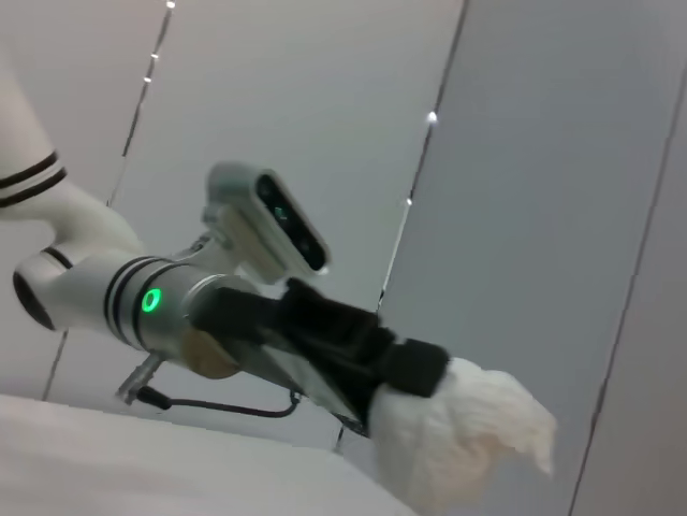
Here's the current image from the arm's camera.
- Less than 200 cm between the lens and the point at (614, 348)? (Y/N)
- Y
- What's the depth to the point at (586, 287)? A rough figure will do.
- 68 cm
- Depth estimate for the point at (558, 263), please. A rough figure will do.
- 72 cm
